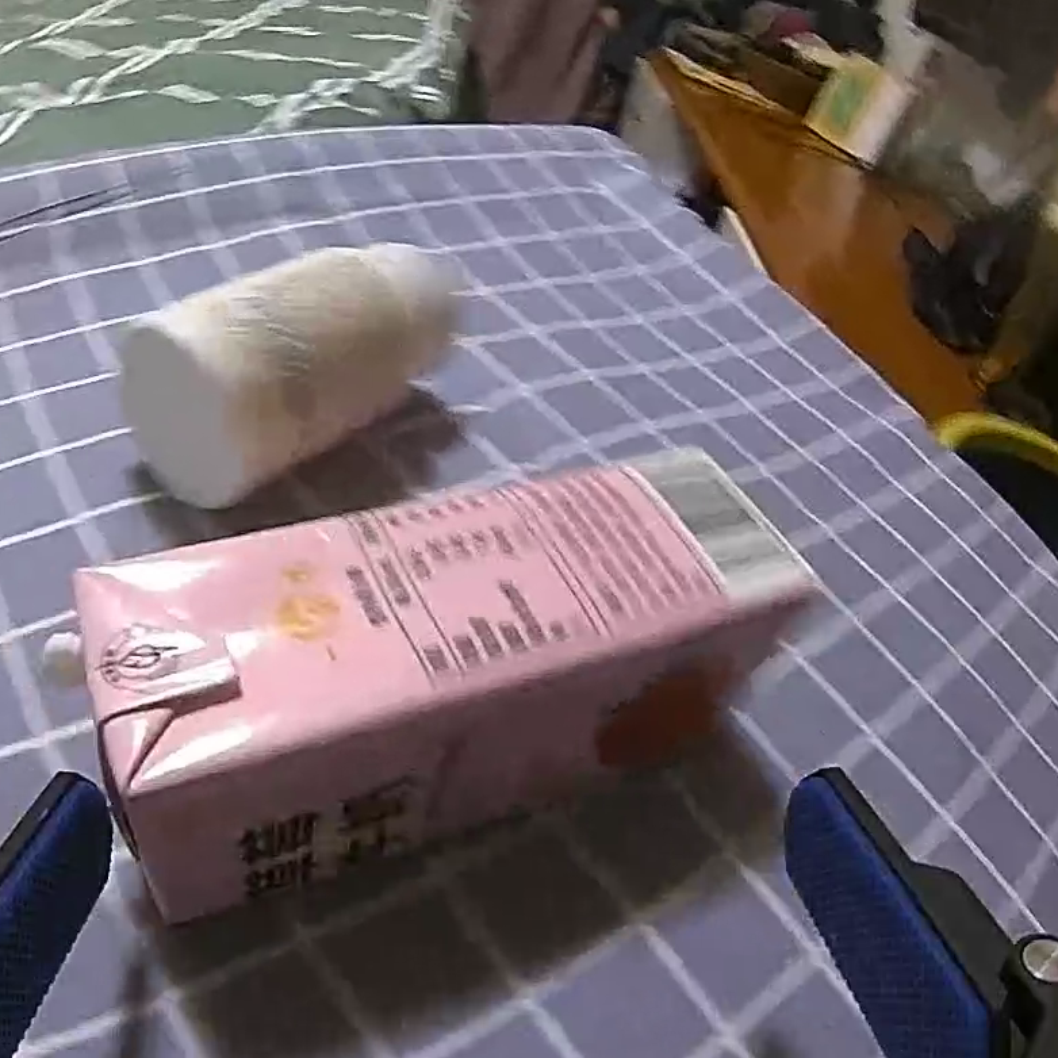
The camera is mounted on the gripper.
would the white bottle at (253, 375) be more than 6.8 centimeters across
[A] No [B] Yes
A
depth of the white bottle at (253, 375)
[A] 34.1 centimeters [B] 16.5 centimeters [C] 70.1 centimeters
B
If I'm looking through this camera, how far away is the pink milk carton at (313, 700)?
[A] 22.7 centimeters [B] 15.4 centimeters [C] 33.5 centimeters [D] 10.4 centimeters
D
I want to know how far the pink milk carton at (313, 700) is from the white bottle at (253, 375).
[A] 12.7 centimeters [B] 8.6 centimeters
B
